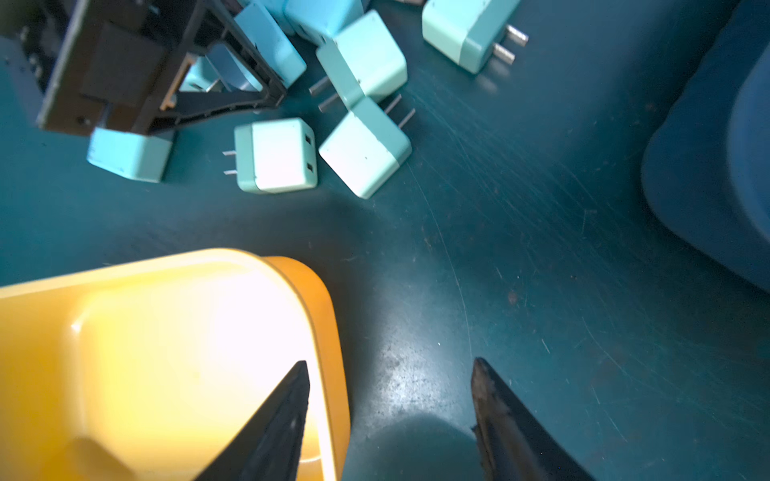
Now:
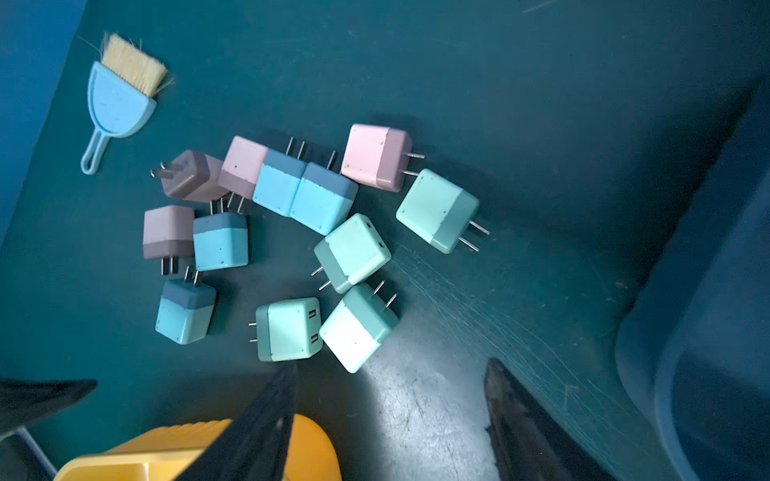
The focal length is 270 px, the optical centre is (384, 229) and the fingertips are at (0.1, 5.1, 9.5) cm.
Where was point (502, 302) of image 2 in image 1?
[527, 129]
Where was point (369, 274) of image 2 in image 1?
[383, 90]
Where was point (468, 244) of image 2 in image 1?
[503, 52]
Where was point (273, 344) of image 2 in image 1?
[258, 165]
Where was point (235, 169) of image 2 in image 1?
out of view
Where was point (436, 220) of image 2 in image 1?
[474, 11]
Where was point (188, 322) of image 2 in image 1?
[138, 150]
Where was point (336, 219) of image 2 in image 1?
[348, 15]
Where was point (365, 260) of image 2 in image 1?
[382, 62]
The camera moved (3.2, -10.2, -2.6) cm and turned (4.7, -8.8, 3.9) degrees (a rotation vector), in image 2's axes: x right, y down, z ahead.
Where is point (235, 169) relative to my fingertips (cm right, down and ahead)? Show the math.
In image 1: out of view, so can't triangulate
Estimated depth ≈ 23.4 cm
Right of the camera ≈ -13.0 cm
Down from the camera ≈ -4.8 cm
From the fingertips = (right, down, depth) − fingertips = (-13.0, -4.8, 23.4) − (0.1, 5.1, 9.5) = (-13.1, -9.9, 13.9) cm
Would closing now pinch that exact spot? no
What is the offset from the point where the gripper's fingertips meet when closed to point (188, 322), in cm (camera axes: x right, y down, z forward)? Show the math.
In image 1: (138, 150)
Lens distortion: small, but non-square pixels can throw off triangulation
Estimated depth ≈ 24.0 cm
Right of the camera ≈ -17.4 cm
Down from the camera ≈ 7.7 cm
From the fingertips = (right, down, depth) − fingertips = (-17.4, 7.7, 24.0) − (0.1, 5.1, 9.5) = (-17.5, 2.6, 14.5) cm
Would closing now pinch that exact spot? no
